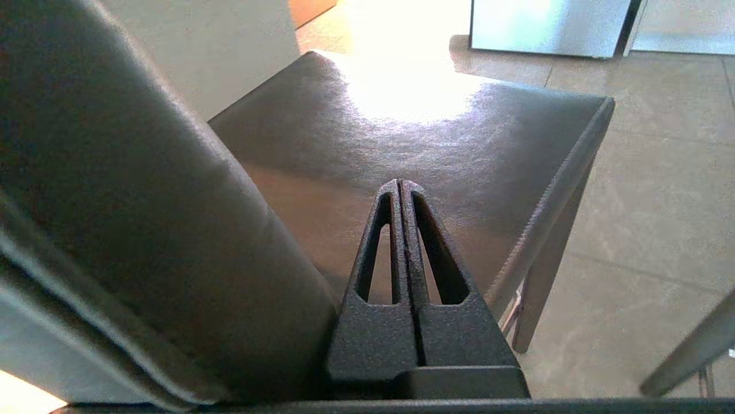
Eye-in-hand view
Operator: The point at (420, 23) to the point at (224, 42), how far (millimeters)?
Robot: About 1840 mm.
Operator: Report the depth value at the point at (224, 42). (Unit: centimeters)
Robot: About 69.2 cm.
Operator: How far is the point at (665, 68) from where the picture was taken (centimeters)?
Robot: About 151.7 cm from the camera.
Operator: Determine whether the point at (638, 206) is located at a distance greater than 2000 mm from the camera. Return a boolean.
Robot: False
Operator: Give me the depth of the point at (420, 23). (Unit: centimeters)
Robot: 224.3 cm.
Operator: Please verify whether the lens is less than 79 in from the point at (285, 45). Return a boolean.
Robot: True
